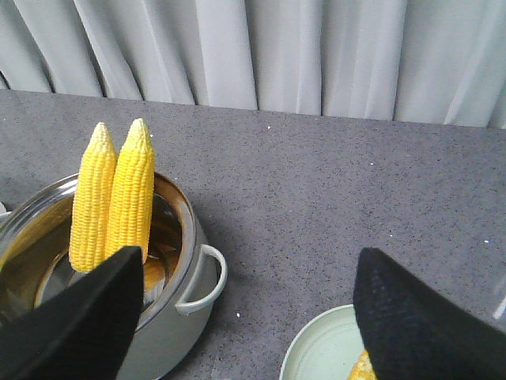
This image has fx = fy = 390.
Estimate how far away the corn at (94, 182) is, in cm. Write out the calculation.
Physical span ≈ 17.6 cm
Edge pixels: (83, 272), (102, 122)
Span in pixels = √((102 − 83)² + (272 − 122)²) = 151 px
Distance from the camera = focal length × physical span / span in pixels = 390 × 17.6 / 151 = 45.5 cm
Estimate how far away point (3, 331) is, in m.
0.07
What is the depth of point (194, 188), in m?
0.63
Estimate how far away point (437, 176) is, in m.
0.59
